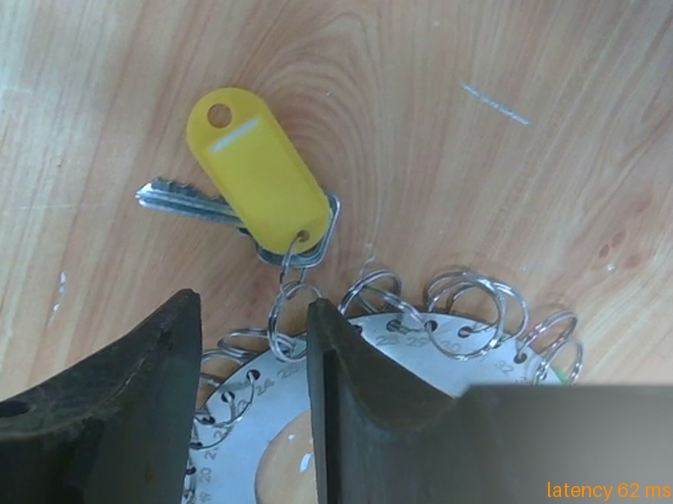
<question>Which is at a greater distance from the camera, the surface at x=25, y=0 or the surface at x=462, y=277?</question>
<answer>The surface at x=462, y=277.</answer>
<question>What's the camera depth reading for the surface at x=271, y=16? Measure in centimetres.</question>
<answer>~13.3cm.</answer>
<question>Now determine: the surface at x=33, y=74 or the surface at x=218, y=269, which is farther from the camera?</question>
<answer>The surface at x=218, y=269.</answer>
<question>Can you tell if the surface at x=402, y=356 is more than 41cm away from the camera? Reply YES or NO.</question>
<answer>NO.</answer>
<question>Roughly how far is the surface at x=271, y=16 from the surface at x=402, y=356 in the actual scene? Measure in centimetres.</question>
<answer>~10.8cm.</answer>
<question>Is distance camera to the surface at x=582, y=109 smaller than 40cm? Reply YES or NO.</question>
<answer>YES.</answer>
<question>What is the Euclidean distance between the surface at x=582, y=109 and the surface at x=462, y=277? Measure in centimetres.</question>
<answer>~5.7cm.</answer>
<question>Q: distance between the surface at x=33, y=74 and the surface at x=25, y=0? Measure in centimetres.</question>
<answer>~1.6cm.</answer>
